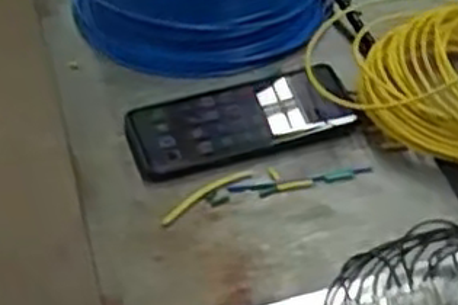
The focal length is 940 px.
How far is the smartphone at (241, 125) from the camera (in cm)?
68.7
